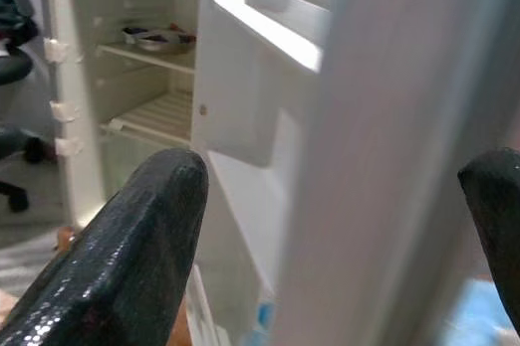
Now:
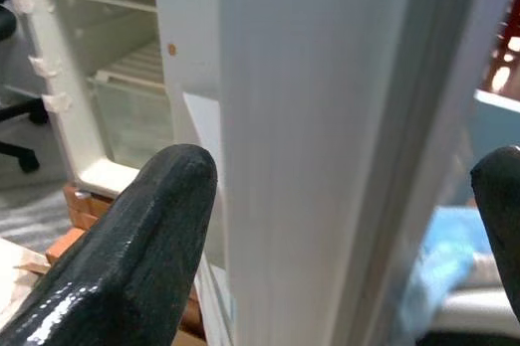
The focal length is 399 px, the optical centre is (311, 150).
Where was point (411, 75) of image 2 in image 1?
hidden
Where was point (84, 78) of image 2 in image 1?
[98, 124]
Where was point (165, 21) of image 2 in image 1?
[202, 84]
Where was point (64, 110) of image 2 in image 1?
[74, 154]
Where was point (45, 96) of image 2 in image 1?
[58, 140]
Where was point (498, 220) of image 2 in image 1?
on the gripper
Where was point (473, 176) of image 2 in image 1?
on the gripper
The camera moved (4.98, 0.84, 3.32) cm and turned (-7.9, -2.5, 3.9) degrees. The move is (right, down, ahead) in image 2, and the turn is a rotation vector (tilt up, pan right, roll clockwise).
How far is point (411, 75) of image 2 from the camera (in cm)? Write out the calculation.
In image 1: hidden, so can't triangulate
Depth by eye: about 17.1 cm
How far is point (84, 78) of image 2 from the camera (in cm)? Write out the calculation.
In image 1: (98, 124)
Lens distortion: small
Corrected for the turn = (98, 124) rotated by (7.9, 2.5, -3.9) degrees = (114, 83)
Shift in x = 114 - 84 = 30 px
Pixels from centre = 114 - 311 = -197 px
Depth = (focal length * move right - pixels from centre * move ahead) / shift = (399 * 4.98 - (-197) * 3.32) / 30 = (1987.02 - (-654.04)) / 30 = 2641.06 / 30 = 88.0 cm
